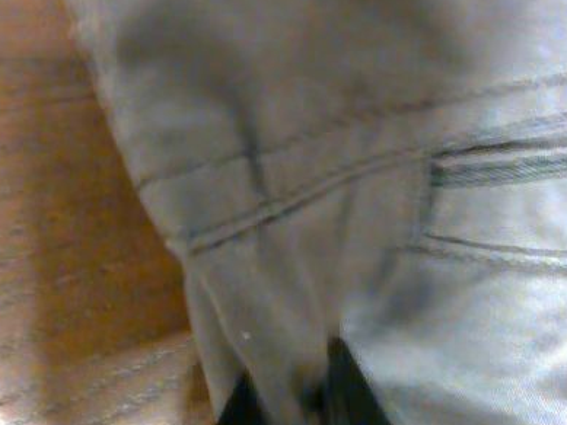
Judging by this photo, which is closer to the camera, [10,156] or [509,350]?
[10,156]

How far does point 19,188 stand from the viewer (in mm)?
92

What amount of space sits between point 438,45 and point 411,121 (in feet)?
0.064

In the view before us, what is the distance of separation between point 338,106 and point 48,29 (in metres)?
0.062

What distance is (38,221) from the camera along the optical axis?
94mm

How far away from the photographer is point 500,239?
12.6 cm

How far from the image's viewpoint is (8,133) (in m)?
0.091

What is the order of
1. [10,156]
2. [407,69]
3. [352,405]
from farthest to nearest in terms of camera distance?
[407,69]
[10,156]
[352,405]

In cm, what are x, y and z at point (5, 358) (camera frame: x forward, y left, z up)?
(9.4, 5.5, -2.9)

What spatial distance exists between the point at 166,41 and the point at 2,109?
0.034 meters

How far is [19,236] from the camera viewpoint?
93mm

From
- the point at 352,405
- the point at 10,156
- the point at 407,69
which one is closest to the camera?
the point at 352,405

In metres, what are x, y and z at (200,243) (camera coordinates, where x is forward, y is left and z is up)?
(0.101, 0.017, -0.007)

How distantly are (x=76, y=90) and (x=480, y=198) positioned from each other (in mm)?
100

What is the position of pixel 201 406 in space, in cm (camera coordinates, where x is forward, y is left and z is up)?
(10.9, 1.9, -4.5)

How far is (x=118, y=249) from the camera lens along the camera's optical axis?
0.100 metres

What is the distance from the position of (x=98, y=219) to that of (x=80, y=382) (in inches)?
1.35

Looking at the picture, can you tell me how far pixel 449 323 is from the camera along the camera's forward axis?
12.3 centimetres

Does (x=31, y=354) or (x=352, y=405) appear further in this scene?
(x=31, y=354)

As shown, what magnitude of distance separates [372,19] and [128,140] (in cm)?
6.2

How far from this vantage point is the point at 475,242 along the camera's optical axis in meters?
0.123

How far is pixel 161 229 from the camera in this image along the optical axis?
0.332ft

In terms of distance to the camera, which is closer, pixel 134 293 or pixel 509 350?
pixel 134 293
